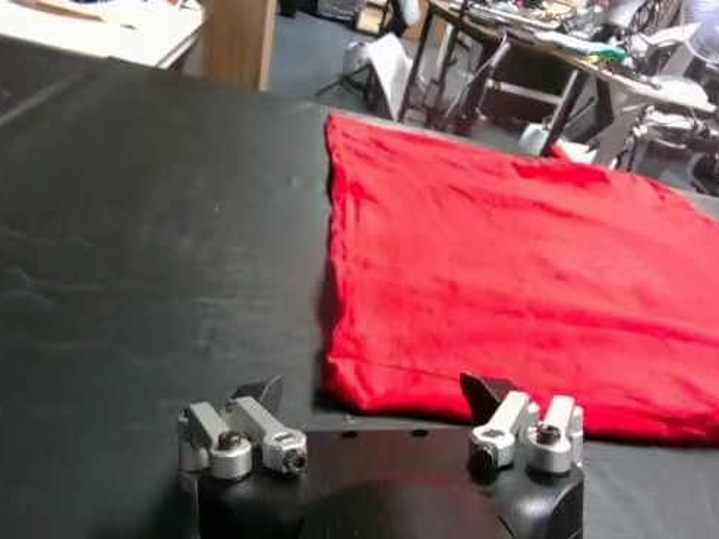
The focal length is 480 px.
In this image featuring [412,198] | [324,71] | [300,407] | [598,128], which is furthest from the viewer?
[324,71]

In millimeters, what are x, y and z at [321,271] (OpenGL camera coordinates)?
(-25, -1, -318)

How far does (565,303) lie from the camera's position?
0.346 m

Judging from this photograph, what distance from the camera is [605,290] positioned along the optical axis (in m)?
0.387

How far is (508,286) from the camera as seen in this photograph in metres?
0.352

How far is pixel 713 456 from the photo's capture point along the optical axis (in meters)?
0.271

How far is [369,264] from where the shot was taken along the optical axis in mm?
331

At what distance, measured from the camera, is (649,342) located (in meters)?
0.336

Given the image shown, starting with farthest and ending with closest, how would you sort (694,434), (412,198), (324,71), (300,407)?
(324,71) > (412,198) > (694,434) > (300,407)

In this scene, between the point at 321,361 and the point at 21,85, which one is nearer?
the point at 321,361

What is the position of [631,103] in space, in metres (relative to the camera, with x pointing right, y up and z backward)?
(0.911, 0.555, -1.607)

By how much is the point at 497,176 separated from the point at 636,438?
0.331 m

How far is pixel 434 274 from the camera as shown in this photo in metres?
0.340

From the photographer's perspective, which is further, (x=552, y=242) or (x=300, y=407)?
(x=552, y=242)

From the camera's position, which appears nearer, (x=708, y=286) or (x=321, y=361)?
(x=321, y=361)

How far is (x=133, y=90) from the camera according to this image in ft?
1.601

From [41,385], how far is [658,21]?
10.366 ft

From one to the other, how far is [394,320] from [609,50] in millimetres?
1872

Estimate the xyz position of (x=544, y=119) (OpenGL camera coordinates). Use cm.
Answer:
(143.2, 116.3, -374.0)

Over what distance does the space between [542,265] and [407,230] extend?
0.117 meters

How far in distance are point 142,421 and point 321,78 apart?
3.700 m

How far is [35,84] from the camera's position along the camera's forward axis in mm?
443

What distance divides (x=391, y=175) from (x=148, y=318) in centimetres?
28.1
